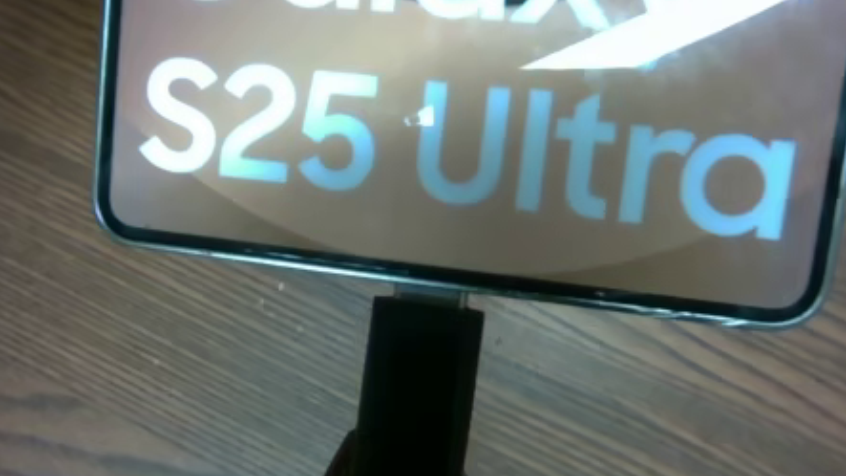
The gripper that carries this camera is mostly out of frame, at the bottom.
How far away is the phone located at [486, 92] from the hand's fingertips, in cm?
That's about 5.9cm.
